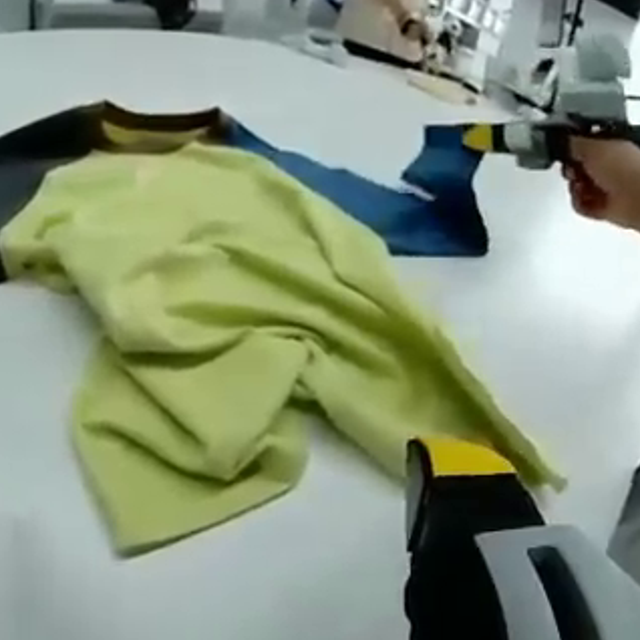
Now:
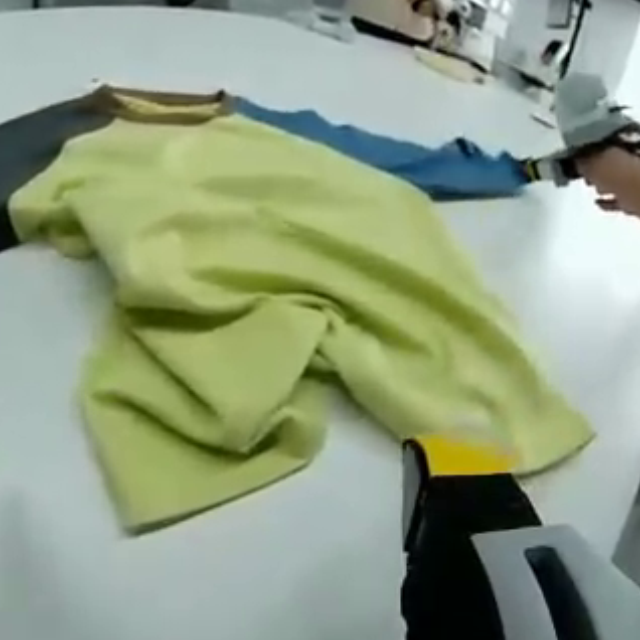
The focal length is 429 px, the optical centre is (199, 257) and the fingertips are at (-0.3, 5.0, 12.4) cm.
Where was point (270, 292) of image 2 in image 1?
[252, 325]
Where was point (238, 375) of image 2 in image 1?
[222, 406]
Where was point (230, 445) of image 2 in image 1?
[215, 473]
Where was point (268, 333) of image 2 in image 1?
[250, 365]
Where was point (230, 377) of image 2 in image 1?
[214, 408]
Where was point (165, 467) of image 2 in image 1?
[153, 494]
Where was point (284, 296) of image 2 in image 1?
[266, 329]
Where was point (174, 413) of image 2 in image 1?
[161, 443]
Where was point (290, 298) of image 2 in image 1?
[271, 331]
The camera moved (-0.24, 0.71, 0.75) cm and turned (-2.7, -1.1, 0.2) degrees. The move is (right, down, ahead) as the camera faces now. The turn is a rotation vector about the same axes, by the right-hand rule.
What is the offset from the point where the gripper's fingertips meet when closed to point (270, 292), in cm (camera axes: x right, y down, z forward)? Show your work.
In image 1: (252, 325)
Lens distortion: too large to triangulate
Depth by eye ≈ 20.6 cm
Right of the camera = (x - centre x) × depth / focal length = (270 - 199) × 20.6 / 429 = 3.4 cm
Down from the camera = (y - centre y) × depth / focal length = (292 - 257) × 20.6 / 429 = 1.7 cm
From the fingertips = (right, down, depth) - fingertips = (3.4, 1.7, 20.6) - (-0.3, 5.0, 12.4) = (3.7, -3.3, 8.2) cm
If I closed now, would that point be between the fingertips? no
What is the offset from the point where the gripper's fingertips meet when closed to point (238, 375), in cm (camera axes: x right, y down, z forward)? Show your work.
In image 1: (222, 406)
Lens distortion: too large to triangulate
Depth by eye ≈ 16.3 cm
Right of the camera = (x - centre x) × depth / focal length = (238 - 199) × 16.3 / 429 = 1.5 cm
Down from the camera = (y - centre y) × depth / focal length = (375 - 257) × 16.3 / 429 = 4.5 cm
From the fingertips = (right, down, depth) - fingertips = (1.5, 4.5, 16.3) - (-0.3, 5.0, 12.4) = (1.8, -0.5, 3.9) cm
If I closed now, would that point be between the fingertips? no
